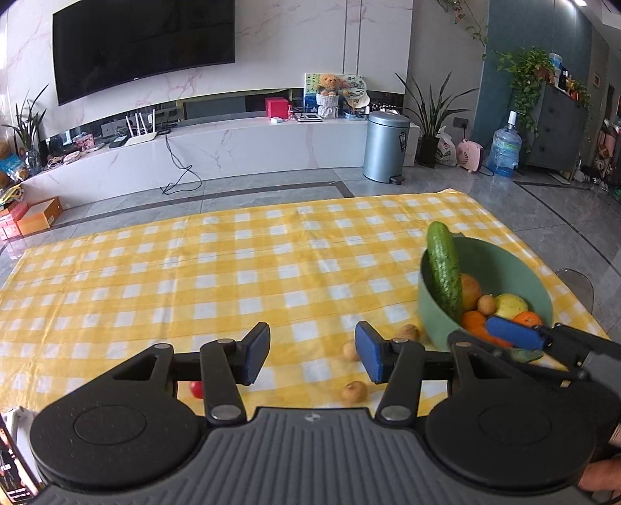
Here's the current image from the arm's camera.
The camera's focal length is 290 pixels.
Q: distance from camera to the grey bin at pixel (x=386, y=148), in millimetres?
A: 1520mm
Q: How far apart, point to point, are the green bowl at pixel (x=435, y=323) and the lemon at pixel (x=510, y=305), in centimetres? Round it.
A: 12cm
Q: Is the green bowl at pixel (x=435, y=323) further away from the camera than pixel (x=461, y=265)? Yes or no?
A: No
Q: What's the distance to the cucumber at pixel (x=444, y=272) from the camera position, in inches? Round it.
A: 12in
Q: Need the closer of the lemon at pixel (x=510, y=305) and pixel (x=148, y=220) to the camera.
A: The lemon at pixel (x=510, y=305)
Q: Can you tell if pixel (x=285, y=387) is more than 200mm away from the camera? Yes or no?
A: Yes
